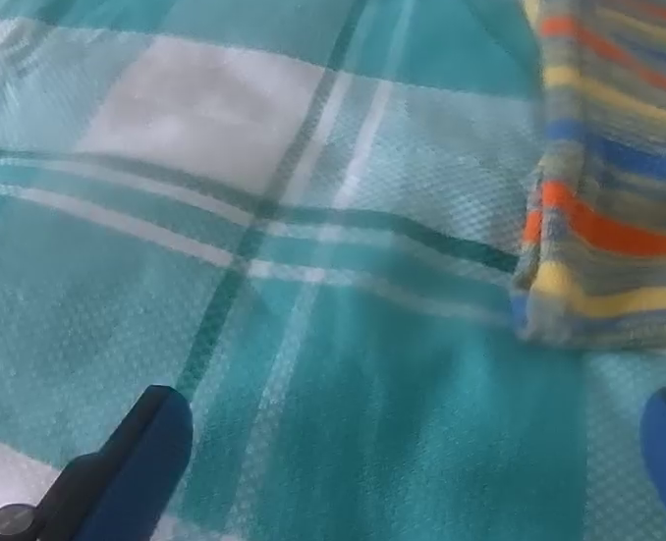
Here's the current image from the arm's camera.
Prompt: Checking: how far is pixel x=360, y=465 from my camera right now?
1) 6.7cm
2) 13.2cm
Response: 2

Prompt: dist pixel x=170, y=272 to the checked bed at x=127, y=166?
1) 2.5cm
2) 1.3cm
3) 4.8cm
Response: 3

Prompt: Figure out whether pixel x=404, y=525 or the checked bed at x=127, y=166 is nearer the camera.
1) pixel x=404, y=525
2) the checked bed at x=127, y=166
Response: 1

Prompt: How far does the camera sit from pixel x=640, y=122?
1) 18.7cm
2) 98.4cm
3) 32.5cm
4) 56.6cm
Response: 1

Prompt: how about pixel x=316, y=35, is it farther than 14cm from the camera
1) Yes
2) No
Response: 1

